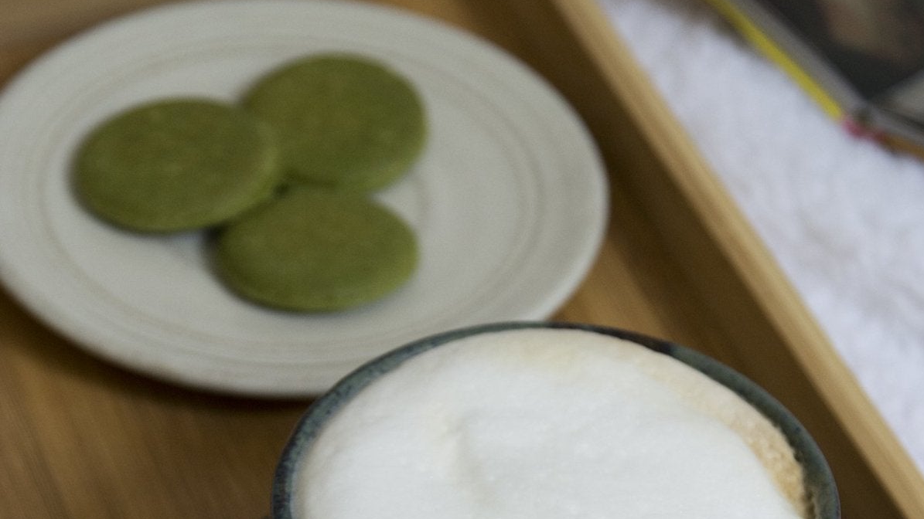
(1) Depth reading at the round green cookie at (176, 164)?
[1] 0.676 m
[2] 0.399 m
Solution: 1
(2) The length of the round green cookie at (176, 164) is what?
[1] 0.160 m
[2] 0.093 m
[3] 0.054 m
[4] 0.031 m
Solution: 3
